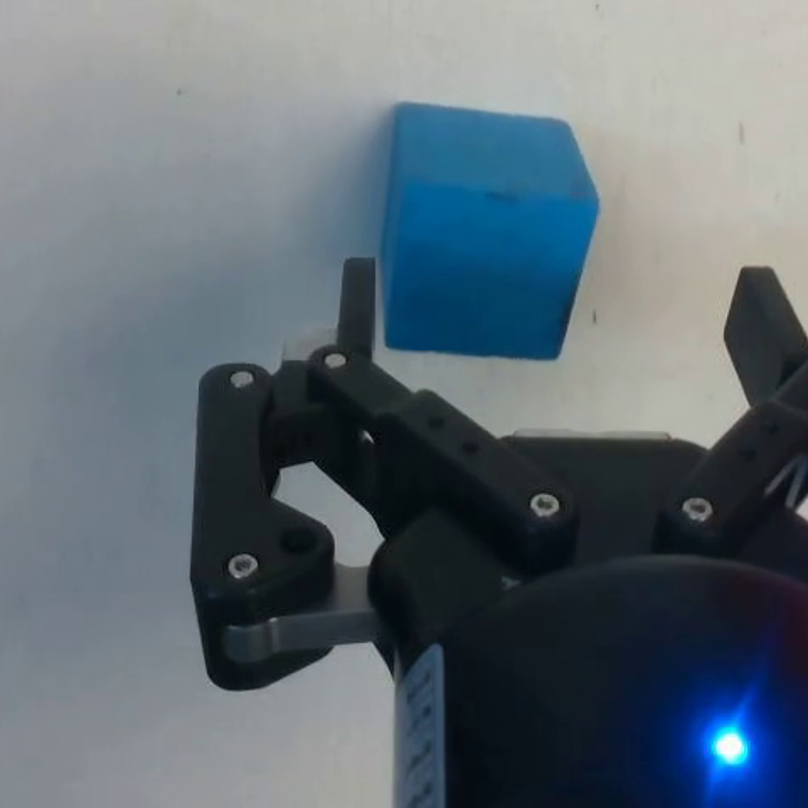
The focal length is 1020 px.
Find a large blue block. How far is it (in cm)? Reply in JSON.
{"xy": [483, 228], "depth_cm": 25.0}
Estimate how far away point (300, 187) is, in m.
0.302
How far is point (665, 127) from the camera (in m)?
0.296
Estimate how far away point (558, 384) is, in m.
0.351
